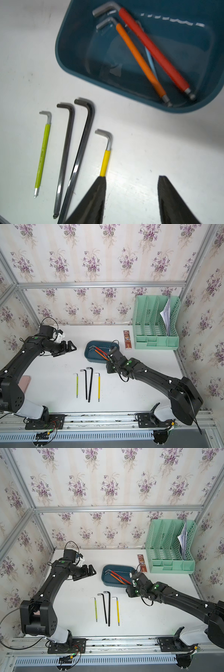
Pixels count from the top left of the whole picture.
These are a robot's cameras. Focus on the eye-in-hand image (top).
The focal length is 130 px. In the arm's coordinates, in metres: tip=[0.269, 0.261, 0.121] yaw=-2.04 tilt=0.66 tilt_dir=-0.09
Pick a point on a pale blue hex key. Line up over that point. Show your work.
Pale blue hex key: at (149, 56)
Going straight down, the gripper lands at: (148, 155)
Gap right in the image ≈ 0.003 m
Gap up in the image ≈ 0.158 m
Image right, in the arm's axes = (cos(yaw), sin(yaw)) = (cos(-2.04), sin(-2.04)) = (-0.452, -0.892)
Image up, in the arm's axes = (-sin(yaw), cos(yaw)) = (0.892, -0.452)
Move = gap right × image right + gap up × image up = 0.003 × (-0.452, -0.892) + 0.158 × (0.892, -0.452) = (0.140, -0.074) m
Goal = tip + move = (0.269, 0.261) + (0.140, -0.074) = (0.409, 0.187) m
Distance to move = √(0.140² + (-0.074)²) = 0.158 m
Lined up before moving (within 0.02 m)? 0.158 ≥ 0.02, so no
